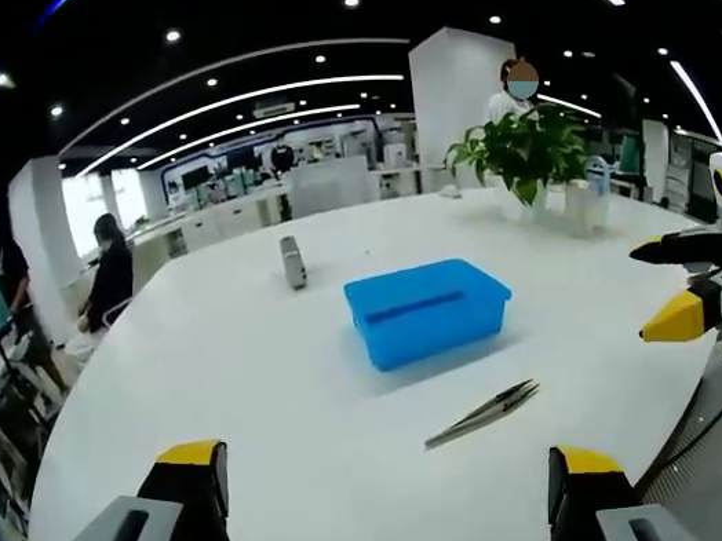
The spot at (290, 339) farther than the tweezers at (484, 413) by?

15.8 centimetres

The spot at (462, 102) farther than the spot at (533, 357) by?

242.6 centimetres

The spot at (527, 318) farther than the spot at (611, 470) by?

27.3 centimetres

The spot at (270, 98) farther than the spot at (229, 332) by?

396.8 centimetres

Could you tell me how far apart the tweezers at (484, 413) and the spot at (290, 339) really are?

25.8 centimetres

